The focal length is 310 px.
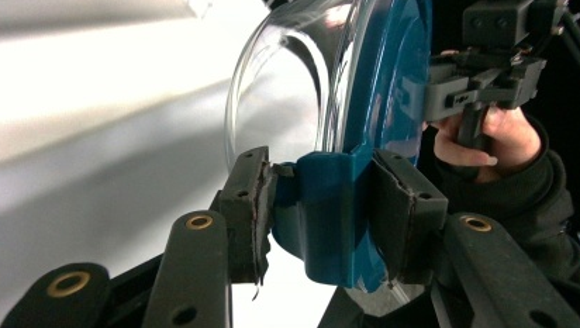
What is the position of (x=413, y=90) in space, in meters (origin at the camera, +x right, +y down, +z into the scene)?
(0.070, -0.041, 0.172)

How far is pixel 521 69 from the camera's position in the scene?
0.675 ft

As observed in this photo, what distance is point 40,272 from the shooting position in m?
0.177

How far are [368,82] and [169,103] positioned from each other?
23.5cm

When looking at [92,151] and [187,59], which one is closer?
[92,151]

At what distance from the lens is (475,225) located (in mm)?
69

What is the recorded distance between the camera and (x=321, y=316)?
11.73 inches

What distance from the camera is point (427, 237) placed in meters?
0.075

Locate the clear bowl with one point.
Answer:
[282, 93]

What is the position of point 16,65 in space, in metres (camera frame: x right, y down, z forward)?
(-0.182, -0.066, 0.203)

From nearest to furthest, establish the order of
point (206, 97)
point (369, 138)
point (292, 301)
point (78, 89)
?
point (369, 138)
point (78, 89)
point (292, 301)
point (206, 97)

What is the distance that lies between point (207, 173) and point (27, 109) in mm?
135

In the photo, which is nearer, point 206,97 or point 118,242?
point 118,242

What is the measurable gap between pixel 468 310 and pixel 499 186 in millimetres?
279

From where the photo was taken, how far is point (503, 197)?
29.3 cm

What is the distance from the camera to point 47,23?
8.98 inches

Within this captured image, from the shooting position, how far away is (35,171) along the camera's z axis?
0.196 m

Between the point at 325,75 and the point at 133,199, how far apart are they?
18.5 cm
